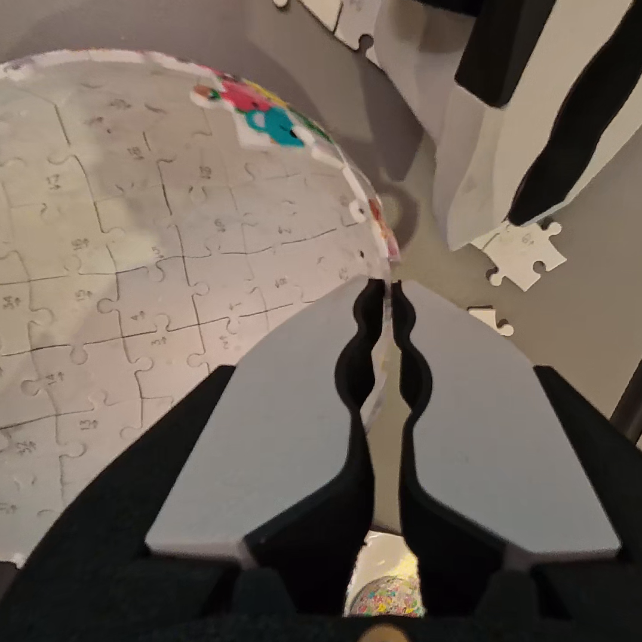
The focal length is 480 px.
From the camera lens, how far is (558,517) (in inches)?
2.47

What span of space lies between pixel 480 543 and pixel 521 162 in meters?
0.094

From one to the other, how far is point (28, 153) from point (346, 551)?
5.18 inches

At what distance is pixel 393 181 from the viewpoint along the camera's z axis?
0.645 feet

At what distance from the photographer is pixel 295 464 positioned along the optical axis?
7.5 centimetres

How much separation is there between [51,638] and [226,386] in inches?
1.69

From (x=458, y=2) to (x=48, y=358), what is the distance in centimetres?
16.0

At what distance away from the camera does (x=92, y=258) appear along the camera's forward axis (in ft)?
0.586

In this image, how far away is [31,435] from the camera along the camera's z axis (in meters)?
0.162

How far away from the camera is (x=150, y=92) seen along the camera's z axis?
0.415ft

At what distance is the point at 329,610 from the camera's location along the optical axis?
262 millimetres

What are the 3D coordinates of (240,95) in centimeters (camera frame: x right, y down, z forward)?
(-1.7, -5.2, 11.5)

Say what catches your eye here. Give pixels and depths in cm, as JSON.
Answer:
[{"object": "half-built puzzle ball", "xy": [65, 246], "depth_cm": 17.0}]

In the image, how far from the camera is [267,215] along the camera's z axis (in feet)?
0.562

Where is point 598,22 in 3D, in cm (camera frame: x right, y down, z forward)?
(5.9, -6.3, 9.4)

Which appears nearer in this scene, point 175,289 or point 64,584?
point 64,584

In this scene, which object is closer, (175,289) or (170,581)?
(170,581)
